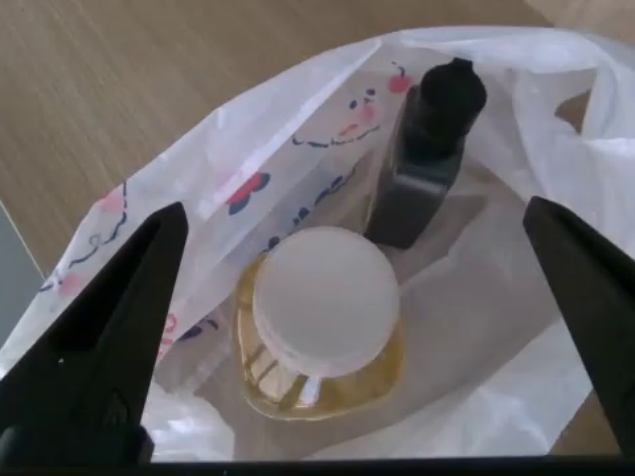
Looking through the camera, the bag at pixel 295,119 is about 19 centimetres away.
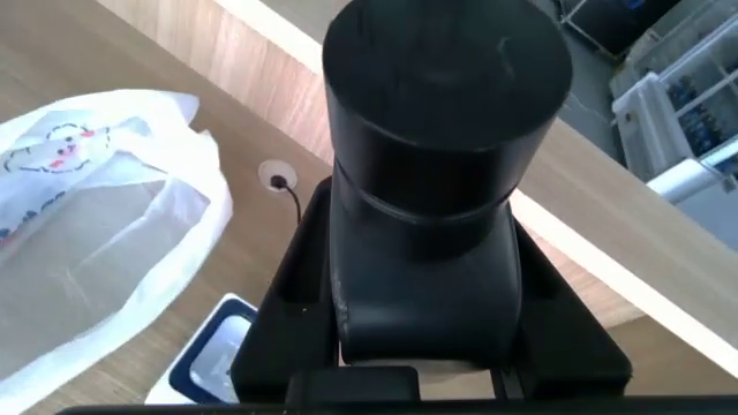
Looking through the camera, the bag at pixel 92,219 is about 37 centimetres away.
